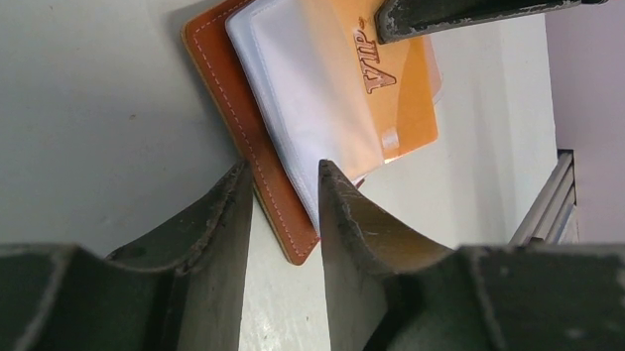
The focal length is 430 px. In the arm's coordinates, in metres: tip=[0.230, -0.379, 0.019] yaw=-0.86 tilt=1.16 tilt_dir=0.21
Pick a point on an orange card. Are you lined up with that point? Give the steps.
Orange card: pixel (395, 103)
Spot straight below the gripper: (265, 169)
Error right in the image ≈ 0.070 m
Error up in the image ≈ 0.027 m
Image right, in the arm's axes = (cos(yaw), sin(yaw)) = (cos(-0.86), sin(-0.86)) = (0.652, -0.758)
Image up, in the arm's axes = (-sin(yaw), cos(yaw)) = (0.758, 0.652)
Move = error right × image right + error up × image up = 0.070 × (0.652, -0.758) + 0.027 × (0.758, 0.652) = (0.066, -0.035) m
Goal = tip + move = (0.230, -0.379) + (0.066, -0.035) = (0.296, -0.414) m
Length of the move = √(0.066² + (-0.035)²) = 0.075 m
Lined up (within 0.02 m)? 0.075 ≥ 0.02, so no
